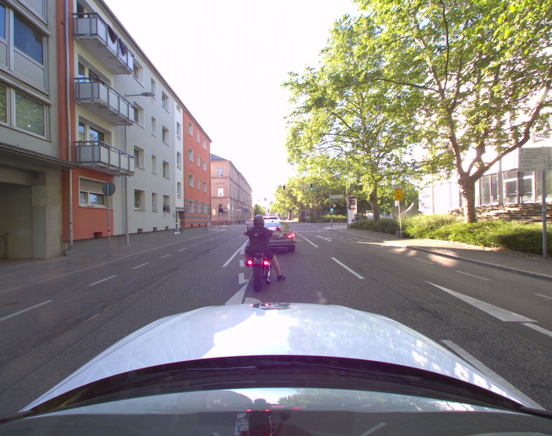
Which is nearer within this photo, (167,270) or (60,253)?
(167,270)

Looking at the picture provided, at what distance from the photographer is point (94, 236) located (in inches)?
437

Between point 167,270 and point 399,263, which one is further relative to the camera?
point 399,263

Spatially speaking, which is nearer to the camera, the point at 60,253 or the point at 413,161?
the point at 60,253

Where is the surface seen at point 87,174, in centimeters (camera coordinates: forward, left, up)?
(1029, 876, 198)

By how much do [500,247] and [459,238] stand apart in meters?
1.87

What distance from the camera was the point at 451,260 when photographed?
27.3ft

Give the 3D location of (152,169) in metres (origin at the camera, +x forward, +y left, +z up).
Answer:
(16.64, 9.19, 3.54)

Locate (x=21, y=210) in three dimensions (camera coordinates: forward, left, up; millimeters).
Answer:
(8735, 10102, 313)

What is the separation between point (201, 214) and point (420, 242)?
2233 cm

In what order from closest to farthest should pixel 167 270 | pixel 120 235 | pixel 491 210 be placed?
pixel 167 270
pixel 120 235
pixel 491 210

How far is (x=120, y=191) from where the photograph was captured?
12.6 m

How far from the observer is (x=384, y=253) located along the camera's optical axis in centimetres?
978

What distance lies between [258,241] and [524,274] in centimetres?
717

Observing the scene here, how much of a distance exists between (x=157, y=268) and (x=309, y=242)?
847 centimetres

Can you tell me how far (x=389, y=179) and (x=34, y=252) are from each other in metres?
25.4

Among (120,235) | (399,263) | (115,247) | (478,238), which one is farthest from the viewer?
(120,235)

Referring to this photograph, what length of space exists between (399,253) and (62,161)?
13.6 m

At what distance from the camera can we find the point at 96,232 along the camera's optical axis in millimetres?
10859

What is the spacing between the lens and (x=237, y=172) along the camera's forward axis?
5901 centimetres

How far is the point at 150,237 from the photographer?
52.5 ft

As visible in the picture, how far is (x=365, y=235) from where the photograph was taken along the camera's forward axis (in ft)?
57.9

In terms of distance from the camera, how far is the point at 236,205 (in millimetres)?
57842
